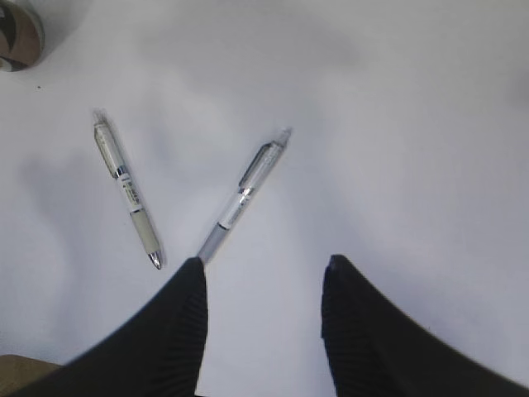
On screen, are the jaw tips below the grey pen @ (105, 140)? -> yes
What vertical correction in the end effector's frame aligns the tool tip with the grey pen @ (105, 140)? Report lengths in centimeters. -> 4.0 centimeters down
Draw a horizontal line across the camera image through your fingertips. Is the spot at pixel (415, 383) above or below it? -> below
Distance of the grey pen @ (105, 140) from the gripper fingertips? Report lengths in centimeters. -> roughly 27.8 centimeters
